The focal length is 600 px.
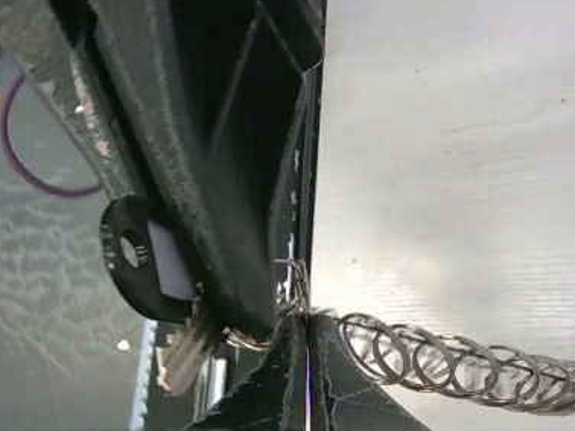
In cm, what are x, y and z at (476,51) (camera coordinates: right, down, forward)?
(13.4, -11.6, 42.2)

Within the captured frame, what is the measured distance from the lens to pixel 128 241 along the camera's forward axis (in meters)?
0.10

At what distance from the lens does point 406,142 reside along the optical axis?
0.42 meters

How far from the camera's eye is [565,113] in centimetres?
37.4

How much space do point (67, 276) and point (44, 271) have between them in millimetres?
31

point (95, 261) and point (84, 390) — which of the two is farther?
point (95, 261)

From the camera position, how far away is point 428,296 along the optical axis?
37.0cm

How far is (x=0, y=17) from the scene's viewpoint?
117 mm

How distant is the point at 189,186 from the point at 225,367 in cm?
32.8

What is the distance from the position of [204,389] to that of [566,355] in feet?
0.79

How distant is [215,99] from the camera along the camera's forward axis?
0.13m

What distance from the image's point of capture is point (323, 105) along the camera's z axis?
0.47 m

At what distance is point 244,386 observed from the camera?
0.314ft

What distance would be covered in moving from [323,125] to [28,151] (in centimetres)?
33.4

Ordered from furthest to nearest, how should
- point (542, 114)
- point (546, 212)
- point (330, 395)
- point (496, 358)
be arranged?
point (542, 114)
point (546, 212)
point (496, 358)
point (330, 395)

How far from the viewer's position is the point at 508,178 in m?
0.37

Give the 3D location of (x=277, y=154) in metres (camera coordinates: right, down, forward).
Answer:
(-0.002, -0.015, 0.147)

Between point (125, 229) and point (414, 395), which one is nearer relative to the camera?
point (125, 229)

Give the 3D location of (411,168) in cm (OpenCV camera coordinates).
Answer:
(8.6, -3.2, 41.1)

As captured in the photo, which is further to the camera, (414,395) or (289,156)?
(414,395)

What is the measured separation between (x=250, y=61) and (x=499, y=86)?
11.93 inches

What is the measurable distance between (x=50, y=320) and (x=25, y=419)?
83 mm

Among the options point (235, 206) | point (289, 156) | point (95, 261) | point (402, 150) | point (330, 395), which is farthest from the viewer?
point (95, 261)
